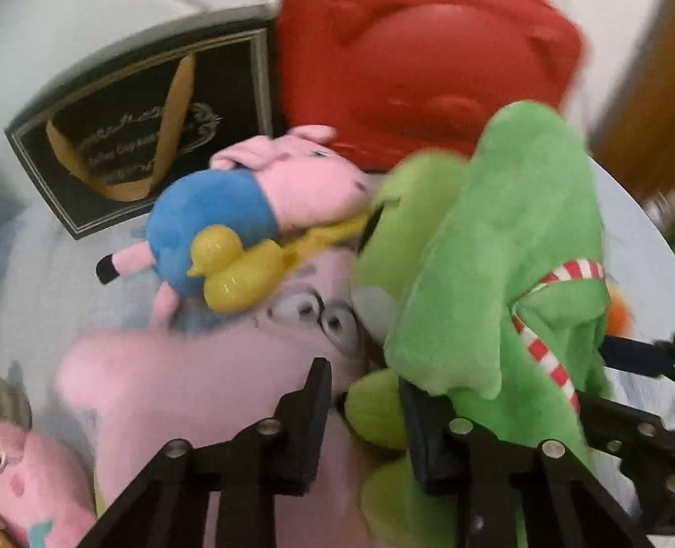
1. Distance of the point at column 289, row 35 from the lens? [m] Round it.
0.19 m.
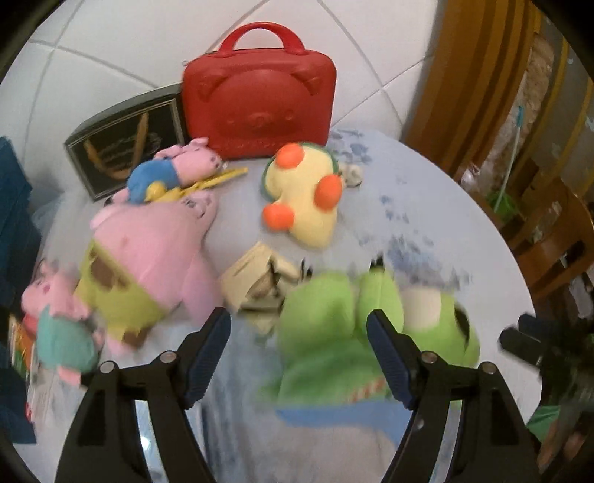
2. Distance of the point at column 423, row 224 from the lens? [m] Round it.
0.40 m.
